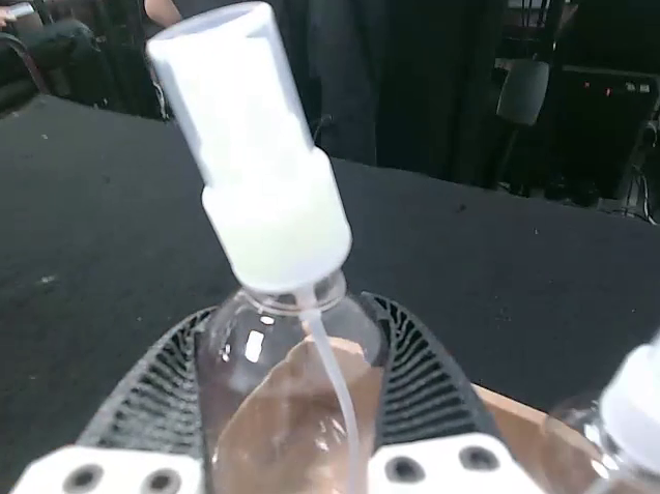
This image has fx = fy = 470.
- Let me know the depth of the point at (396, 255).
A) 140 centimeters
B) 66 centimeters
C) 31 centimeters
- C)
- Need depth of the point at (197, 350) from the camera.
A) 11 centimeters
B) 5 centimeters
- A)
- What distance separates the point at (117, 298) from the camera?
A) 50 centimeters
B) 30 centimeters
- B)
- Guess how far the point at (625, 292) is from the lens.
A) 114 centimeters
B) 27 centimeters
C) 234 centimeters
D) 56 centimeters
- B)
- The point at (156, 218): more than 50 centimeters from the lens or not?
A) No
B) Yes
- A)
